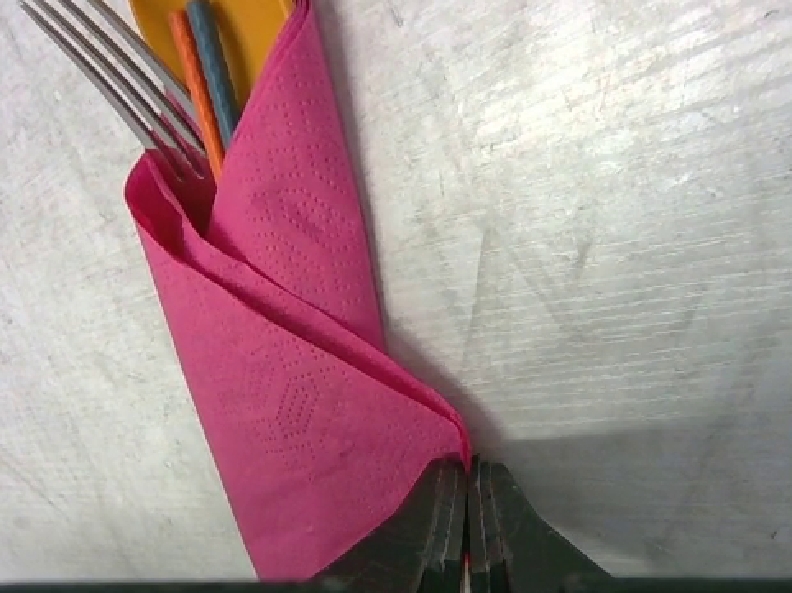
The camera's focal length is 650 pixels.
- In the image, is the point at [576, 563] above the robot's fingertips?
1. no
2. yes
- 1.
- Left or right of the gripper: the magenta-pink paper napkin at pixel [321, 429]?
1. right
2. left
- 2.
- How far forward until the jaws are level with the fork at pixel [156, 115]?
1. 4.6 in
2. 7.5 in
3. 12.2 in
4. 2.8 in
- 4.
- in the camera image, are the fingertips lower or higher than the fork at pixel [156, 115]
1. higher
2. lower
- 2.
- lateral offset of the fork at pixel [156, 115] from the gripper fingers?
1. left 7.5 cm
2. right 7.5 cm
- 1.
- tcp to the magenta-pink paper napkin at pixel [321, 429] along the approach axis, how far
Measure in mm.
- 12 mm
